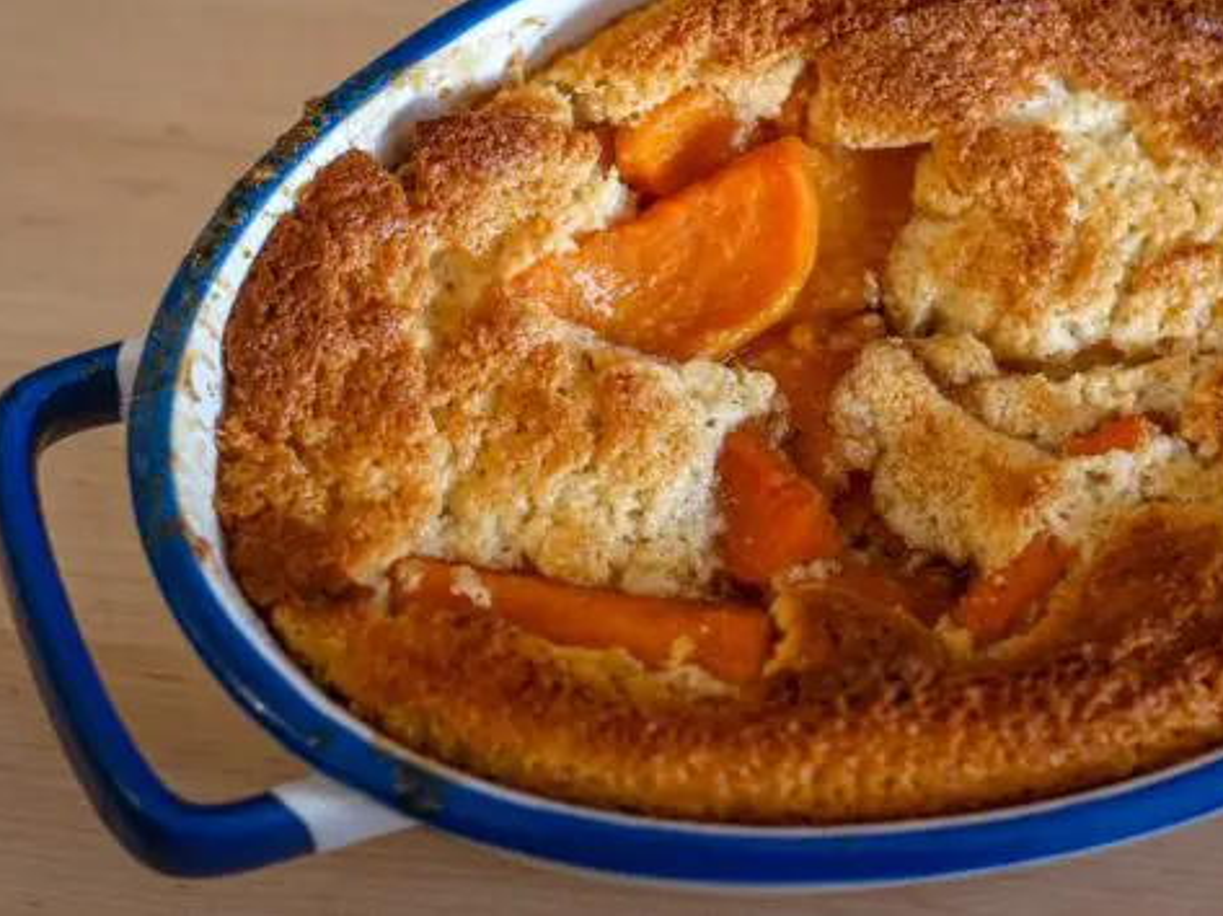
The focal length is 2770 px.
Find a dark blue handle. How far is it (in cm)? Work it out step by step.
Position in the image: (73, 666)
Endpoints: (6, 392), (192, 873)
Size in pixels = sqrt((192 - 6)^2 + (873 - 392)^2) = 516 px
Actual size: about 7.8 cm
Distance from the camera = focal length * actual size / size in pixels = 2770 * 7.8 / 516 = 41.9 cm
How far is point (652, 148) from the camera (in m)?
0.50
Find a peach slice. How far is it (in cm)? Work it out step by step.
Position in the image: (696, 260)
Endpoints: (564, 316), (815, 205)
Size in pixels = sqrt((815 - 564)^2 + (316 - 205)^2) = 274 px
Actual size: about 4.9 cm
Distance from the camera = focal length * actual size / size in pixels = 2770 * 4.9 / 274 = 49.5 cm
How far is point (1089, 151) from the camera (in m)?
0.50
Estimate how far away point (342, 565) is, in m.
0.46
